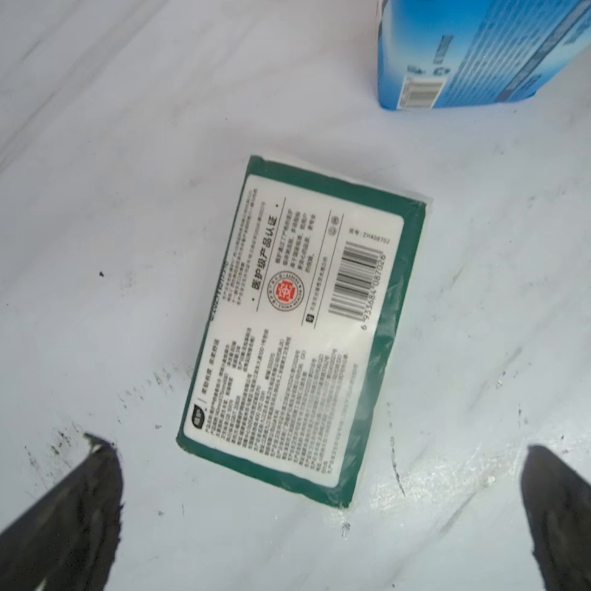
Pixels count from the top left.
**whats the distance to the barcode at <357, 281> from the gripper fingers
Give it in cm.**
approximately 9.9 centimeters

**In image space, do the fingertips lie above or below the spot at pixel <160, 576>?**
above

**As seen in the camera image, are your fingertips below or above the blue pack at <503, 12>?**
below

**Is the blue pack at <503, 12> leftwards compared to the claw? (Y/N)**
N

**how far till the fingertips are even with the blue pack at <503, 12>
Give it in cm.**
approximately 9.3 centimeters

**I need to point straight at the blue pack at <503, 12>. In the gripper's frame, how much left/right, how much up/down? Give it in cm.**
right by 6.1 centimeters / up by 9.0 centimeters

